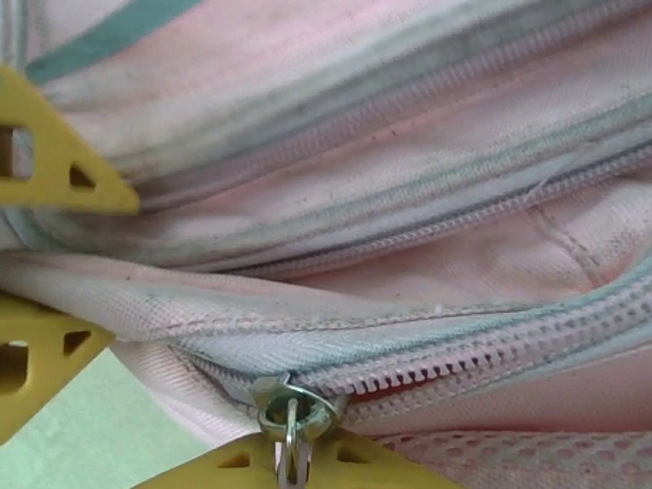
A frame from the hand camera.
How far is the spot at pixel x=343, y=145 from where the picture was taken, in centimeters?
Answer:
About 12.0 centimeters from the camera.
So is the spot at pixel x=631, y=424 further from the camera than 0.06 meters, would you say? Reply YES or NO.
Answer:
YES
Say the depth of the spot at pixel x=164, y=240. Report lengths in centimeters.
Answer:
About 12.1 centimeters from the camera.
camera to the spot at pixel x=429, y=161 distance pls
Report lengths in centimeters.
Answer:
I'd estimate 10.8 centimeters.
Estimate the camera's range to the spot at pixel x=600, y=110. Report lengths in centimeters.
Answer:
Its depth is about 10.0 centimeters.
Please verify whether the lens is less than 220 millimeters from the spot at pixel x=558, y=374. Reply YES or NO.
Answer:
YES
